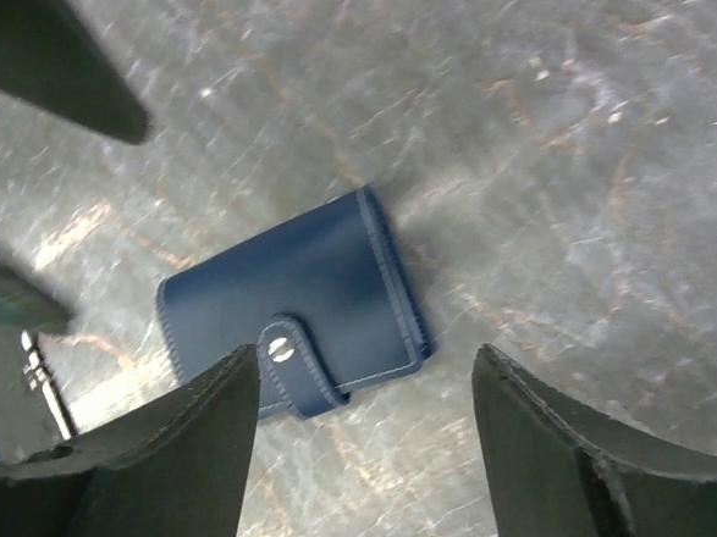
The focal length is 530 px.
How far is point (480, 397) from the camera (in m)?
0.140
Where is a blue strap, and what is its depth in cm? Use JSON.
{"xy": [292, 369], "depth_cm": 21.1}
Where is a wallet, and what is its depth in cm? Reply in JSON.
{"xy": [303, 293], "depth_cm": 21.3}
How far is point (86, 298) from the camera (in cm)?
27.9
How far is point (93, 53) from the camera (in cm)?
15.0
